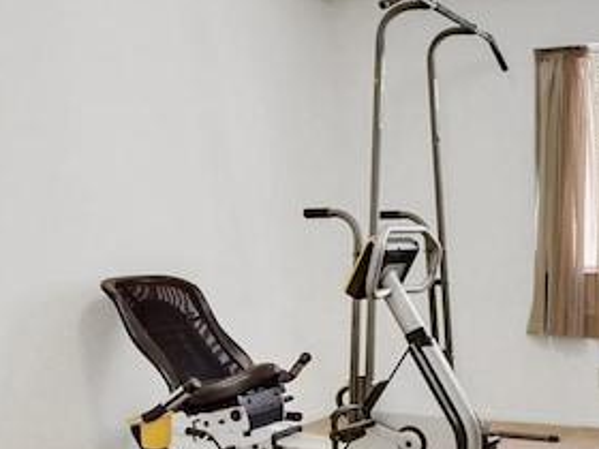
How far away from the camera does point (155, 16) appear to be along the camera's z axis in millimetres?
3854

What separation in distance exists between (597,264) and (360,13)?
7.29 feet

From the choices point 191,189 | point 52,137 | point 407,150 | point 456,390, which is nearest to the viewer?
point 456,390

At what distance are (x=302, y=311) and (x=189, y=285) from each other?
4.37 feet

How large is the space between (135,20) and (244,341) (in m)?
1.85

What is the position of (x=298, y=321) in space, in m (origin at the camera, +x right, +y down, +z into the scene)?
(0.00, 0.60, 4.94)

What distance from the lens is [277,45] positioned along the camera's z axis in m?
4.72

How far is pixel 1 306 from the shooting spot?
3166 millimetres

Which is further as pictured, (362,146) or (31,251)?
(362,146)

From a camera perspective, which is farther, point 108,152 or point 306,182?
point 306,182

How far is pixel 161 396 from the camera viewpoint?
12.7 ft

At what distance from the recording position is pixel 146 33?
3.81 m

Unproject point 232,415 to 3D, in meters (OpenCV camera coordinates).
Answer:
(-0.27, 0.80, 3.35)

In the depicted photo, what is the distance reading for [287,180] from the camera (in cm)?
481

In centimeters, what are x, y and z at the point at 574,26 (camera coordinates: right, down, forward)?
(162, -117, 442)

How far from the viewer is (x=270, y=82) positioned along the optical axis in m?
4.66

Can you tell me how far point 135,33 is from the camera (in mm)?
3749

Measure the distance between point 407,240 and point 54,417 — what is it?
1635 mm

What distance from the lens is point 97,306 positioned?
356 cm

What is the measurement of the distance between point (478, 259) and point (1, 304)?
279 cm

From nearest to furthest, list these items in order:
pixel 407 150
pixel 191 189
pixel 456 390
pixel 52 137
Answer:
pixel 456 390 → pixel 52 137 → pixel 191 189 → pixel 407 150

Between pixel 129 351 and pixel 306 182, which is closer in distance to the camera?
pixel 129 351

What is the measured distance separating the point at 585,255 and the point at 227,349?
214 cm
